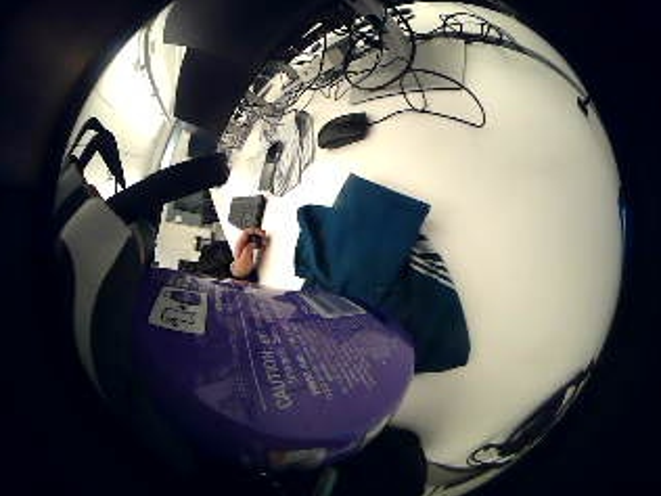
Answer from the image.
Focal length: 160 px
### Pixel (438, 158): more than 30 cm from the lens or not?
No.

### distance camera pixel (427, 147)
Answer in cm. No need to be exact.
15 cm.

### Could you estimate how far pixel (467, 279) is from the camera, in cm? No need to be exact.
12 cm.

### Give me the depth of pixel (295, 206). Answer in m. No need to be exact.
0.34 m.

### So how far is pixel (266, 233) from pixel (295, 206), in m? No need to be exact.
0.14 m.

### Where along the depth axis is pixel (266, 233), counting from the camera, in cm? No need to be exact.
42 cm.

